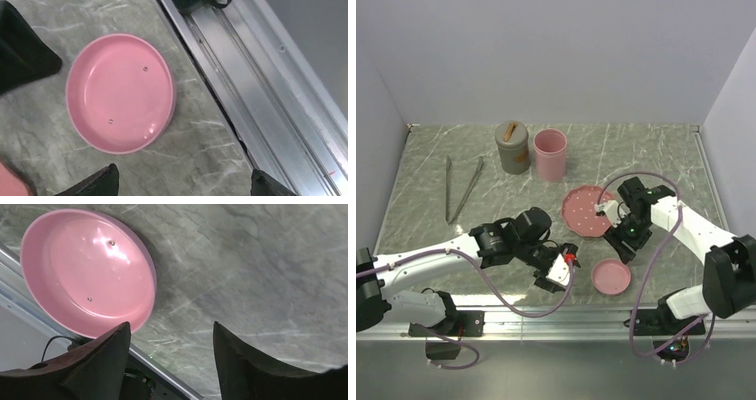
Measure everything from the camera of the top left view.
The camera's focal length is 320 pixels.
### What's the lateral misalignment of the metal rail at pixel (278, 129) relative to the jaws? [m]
Right: 0.079 metres.

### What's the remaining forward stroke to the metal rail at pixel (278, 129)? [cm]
11.0 centimetres.

